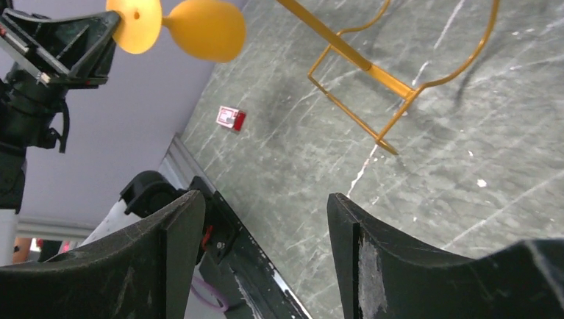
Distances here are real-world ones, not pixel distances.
direct distance point [230, 104]–point [473, 212]: 478 mm
foreground pick, point [212, 80] vs point [303, 134]: Point [303, 134]
real distance point [302, 55] to point [332, 19]: 69 mm
lens-to-point [302, 55] distance: 515 mm
point [230, 104] camera depth: 641 mm
